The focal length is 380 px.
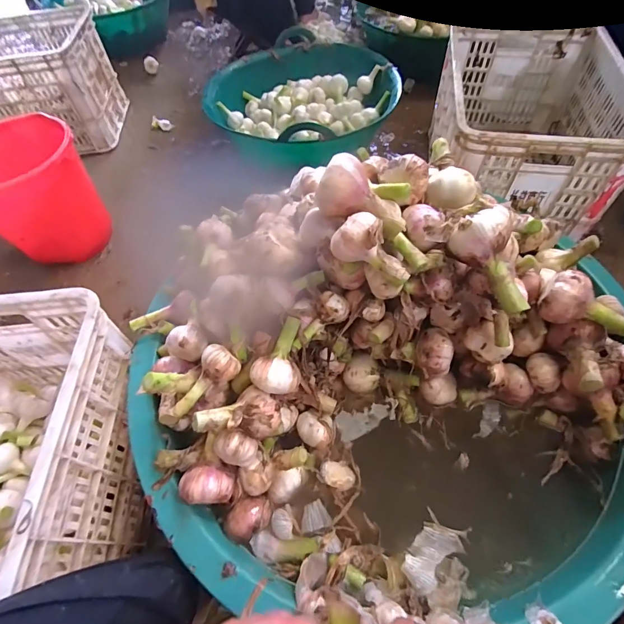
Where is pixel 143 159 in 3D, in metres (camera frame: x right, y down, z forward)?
(-0.579, -0.521, 1.287)

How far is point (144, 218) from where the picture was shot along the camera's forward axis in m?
1.340

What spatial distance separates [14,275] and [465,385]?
1057mm

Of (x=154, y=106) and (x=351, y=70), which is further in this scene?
(x=154, y=106)

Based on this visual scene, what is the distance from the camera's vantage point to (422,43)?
1.273 m

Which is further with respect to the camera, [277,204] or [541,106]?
[541,106]

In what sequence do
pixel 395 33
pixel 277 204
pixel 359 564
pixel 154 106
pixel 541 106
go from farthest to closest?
pixel 154 106
pixel 395 33
pixel 541 106
pixel 277 204
pixel 359 564

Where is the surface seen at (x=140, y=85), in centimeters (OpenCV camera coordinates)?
(-72.4, -95.3, 158.4)

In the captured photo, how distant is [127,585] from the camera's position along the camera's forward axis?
1.181 feet

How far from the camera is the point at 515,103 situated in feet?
3.771

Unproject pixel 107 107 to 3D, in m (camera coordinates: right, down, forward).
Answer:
(-0.676, -0.678, 1.243)

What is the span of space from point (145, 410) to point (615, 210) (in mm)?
1227

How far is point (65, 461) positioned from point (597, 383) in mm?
628

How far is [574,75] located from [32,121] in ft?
4.675

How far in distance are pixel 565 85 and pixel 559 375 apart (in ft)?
3.291

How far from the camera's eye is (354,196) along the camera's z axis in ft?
1.249

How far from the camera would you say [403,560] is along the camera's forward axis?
442 millimetres

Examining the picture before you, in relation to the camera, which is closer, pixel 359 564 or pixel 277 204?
pixel 359 564

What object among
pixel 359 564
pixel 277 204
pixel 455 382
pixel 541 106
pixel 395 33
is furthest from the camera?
pixel 395 33

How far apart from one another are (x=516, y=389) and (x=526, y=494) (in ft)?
0.434

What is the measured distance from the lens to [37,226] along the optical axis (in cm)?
80.3

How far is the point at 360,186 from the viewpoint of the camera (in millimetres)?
378

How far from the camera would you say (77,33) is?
3.530 ft
